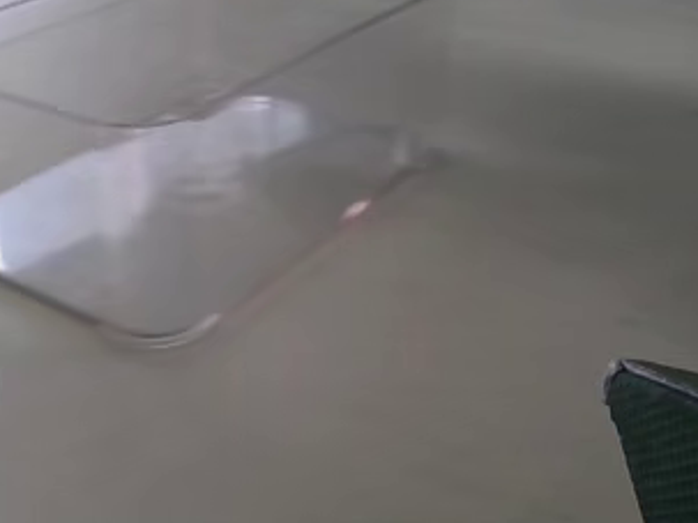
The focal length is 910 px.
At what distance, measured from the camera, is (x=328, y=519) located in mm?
156

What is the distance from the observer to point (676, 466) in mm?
93

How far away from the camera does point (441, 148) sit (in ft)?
1.015

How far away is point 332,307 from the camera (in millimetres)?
225

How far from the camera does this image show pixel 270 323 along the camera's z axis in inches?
8.58

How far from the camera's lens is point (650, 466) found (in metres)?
0.099
